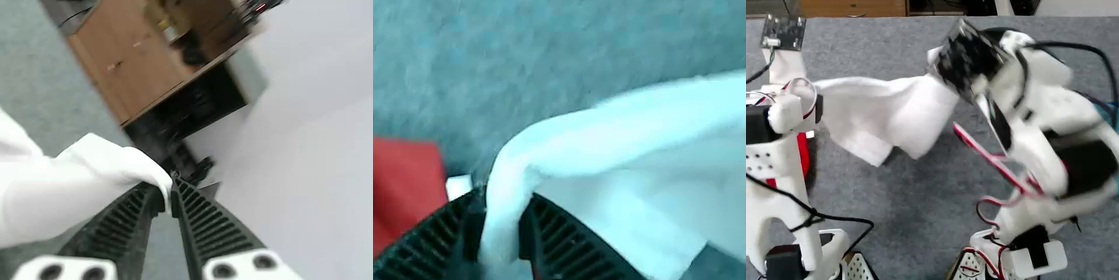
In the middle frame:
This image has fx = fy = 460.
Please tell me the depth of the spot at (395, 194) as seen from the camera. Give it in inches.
11.4 in.
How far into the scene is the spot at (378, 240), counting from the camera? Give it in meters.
Looks like 0.265 m.
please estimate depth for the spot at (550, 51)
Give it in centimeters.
Somewhere near 35.2 cm.
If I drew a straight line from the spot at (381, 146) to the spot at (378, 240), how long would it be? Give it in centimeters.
It comes to 6.2 cm.
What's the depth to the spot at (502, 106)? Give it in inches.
That's 13.6 in.
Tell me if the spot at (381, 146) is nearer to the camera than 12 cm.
no
